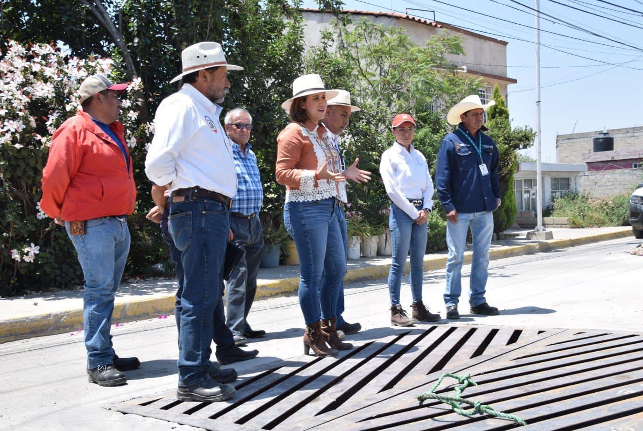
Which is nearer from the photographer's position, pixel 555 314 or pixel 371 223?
pixel 555 314

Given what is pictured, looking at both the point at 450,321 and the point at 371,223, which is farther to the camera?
the point at 371,223

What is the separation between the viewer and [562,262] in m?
11.9

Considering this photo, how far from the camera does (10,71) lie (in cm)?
830

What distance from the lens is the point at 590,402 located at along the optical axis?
349 cm

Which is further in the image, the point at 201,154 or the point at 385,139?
the point at 385,139

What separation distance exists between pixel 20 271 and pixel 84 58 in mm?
3969

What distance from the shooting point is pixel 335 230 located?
499cm

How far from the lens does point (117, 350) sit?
5590 millimetres

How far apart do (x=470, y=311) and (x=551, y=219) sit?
17.3 metres

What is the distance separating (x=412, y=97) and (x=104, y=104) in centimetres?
1035

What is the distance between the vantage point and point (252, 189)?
5.83 meters

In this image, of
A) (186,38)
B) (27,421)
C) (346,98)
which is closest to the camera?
(27,421)

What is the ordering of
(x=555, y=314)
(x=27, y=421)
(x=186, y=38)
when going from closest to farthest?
1. (x=27, y=421)
2. (x=555, y=314)
3. (x=186, y=38)

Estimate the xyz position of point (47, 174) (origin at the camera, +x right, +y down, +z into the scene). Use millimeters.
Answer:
(-1829, -274, 4359)

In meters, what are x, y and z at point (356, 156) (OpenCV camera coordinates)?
(0.69, -1.16, 12.77)

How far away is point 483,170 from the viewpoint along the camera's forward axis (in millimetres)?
6445

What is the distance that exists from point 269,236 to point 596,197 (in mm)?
21849

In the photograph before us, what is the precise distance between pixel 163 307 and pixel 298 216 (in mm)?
3524

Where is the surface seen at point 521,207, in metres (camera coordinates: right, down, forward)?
(7.60, -0.32, 24.72)

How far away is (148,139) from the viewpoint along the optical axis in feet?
31.0

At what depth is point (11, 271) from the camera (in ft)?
26.6

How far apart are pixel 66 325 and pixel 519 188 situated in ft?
67.8
